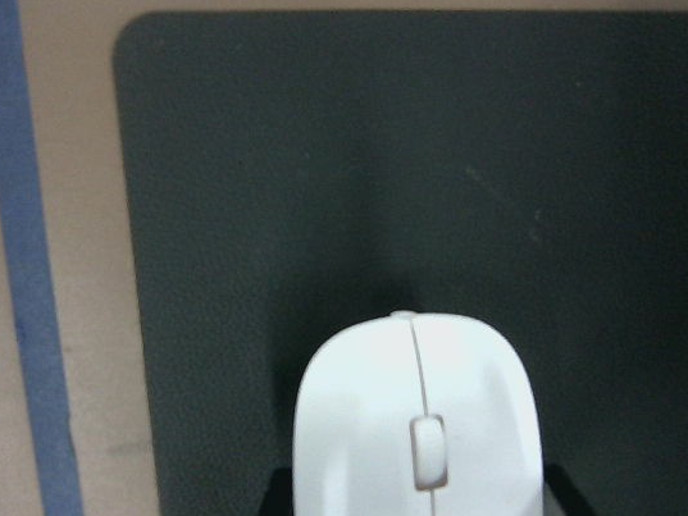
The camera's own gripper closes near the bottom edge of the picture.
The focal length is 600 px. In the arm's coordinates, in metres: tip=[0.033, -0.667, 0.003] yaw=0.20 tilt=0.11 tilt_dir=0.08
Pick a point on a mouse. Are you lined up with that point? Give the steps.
Mouse: pixel (419, 474)
Where the gripper would land: (416, 496)
Gap right in the image: about -0.004 m
Gap up in the image: about 0.019 m
Image right, in the arm's axes = (cos(yaw), sin(yaw)) = (cos(0.20), sin(0.20)) = (0.980, 0.199)
Image up, in the arm's axes = (-sin(yaw), cos(yaw)) = (-0.199, 0.980)
Move = gap right * image right + gap up * image up = -0.004 * (0.980, 0.199) + 0.019 * (-0.199, 0.980) = (-0.008, 0.018) m
New position = tip + move = (0.033, -0.667) + (-0.008, 0.018) = (0.025, -0.649) m
Length of the move = sqrt((-0.008)^2 + 0.018^2) = 0.01970 m
Lined up (within 0.02 m)? 0.01970 < 0.02, so yes
